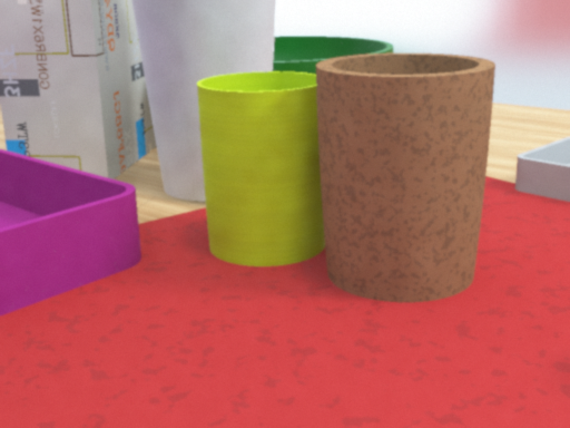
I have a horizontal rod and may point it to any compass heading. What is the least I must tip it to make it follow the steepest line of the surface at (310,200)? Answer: Around 89°
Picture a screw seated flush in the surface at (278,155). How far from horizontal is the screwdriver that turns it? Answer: Around 1°
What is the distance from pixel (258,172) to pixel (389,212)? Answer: Around 51 mm
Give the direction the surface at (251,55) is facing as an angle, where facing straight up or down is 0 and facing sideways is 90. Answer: Around 85°
